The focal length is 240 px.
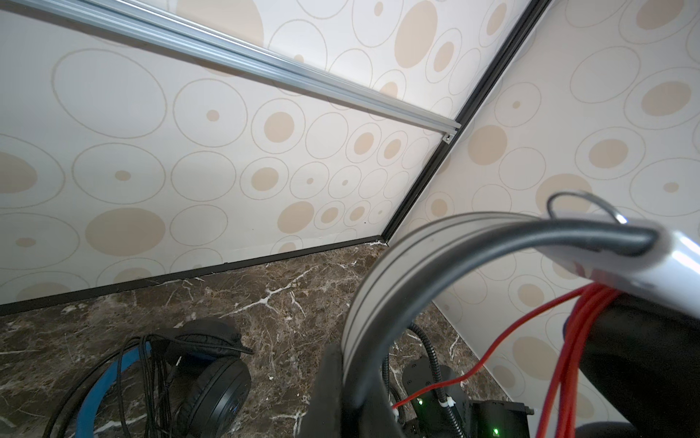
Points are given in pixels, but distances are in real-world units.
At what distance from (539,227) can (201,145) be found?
0.46 m

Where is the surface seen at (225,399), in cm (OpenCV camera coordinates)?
(-15.8, 21.9, 31.8)

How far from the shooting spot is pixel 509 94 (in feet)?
2.16

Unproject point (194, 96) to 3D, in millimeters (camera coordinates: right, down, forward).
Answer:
(-220, -164, 353)

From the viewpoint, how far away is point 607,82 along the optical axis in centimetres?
52.2

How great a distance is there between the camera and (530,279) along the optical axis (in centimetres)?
64.8

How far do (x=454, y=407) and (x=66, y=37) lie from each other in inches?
23.52

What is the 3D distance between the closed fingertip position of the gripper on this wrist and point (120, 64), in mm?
401

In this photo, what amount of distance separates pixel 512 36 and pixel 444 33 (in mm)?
251

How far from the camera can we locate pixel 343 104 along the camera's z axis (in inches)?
19.62

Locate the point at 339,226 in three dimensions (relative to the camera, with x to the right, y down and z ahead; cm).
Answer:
(-2.3, 2.5, 79.0)

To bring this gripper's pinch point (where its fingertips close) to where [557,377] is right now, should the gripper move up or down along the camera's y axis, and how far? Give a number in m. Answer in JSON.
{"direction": "down", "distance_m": 0.026}

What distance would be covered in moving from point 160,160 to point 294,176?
0.24m

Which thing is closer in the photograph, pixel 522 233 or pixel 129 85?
pixel 522 233

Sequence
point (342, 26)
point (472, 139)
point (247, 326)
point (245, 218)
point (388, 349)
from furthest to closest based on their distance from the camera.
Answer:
1. point (472, 139)
2. point (245, 218)
3. point (247, 326)
4. point (342, 26)
5. point (388, 349)

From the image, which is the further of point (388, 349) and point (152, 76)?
point (152, 76)

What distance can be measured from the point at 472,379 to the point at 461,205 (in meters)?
0.75

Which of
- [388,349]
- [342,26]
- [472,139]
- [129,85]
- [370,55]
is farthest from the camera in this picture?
[472,139]

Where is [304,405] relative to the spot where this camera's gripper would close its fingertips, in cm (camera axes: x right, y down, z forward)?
(-7.6, 26.0, 34.3)

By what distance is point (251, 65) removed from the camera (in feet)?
1.10

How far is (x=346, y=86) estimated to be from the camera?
433 mm

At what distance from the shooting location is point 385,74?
19.75 inches

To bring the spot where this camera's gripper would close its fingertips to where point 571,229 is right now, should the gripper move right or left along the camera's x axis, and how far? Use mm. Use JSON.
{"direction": "right", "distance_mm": 60}

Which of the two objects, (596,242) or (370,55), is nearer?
(596,242)

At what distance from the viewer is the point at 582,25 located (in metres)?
0.55

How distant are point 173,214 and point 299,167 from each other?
25.3 centimetres

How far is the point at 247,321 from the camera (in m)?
0.50
